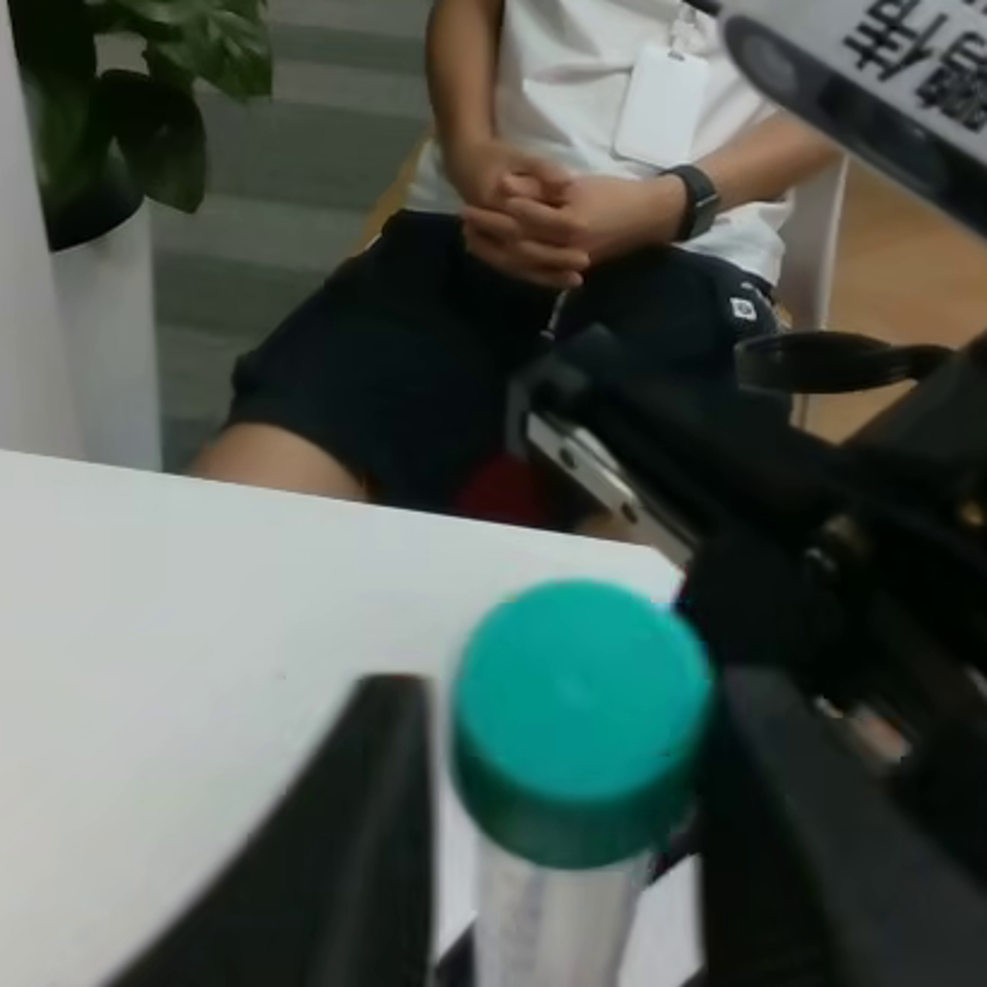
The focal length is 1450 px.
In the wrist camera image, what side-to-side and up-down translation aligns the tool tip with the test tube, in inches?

0.0 to the right and 0.5 up

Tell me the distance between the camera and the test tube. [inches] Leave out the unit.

4.5

